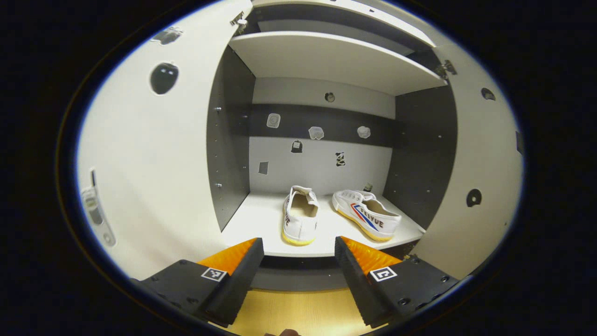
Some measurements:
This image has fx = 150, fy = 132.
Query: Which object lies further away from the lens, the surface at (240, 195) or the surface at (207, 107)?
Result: The surface at (240, 195) lies farther out.
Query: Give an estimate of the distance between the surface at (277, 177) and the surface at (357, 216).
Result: Best guess: 27.7cm.
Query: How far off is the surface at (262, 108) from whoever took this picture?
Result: The surface at (262, 108) sits about 41.0cm away.
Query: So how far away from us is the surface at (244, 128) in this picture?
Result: Depth: 37.9cm.
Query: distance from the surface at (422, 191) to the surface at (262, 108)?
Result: Best guess: 52.5cm.
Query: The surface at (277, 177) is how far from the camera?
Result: 47.3cm.
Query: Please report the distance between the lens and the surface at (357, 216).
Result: Estimated at 30.4cm.
